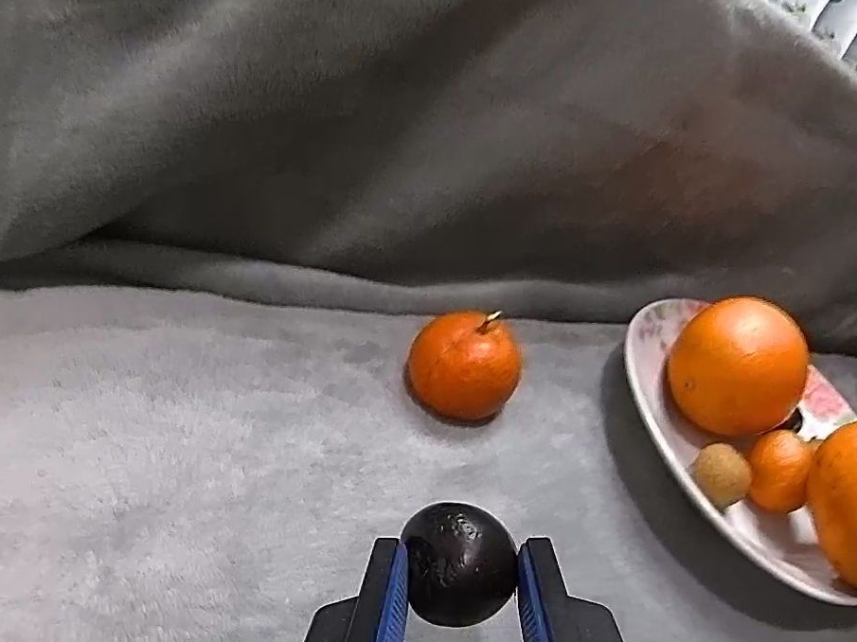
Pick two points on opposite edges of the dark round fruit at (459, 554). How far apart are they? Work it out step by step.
Real span ≈ 2.7 cm
Edge pixels: (453, 503), (468, 625)
Span in the image = √((468 − 453)² + (625 − 503)²) = 123 px
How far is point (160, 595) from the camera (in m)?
0.13
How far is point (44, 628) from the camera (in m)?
0.11
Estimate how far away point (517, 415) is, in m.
0.23
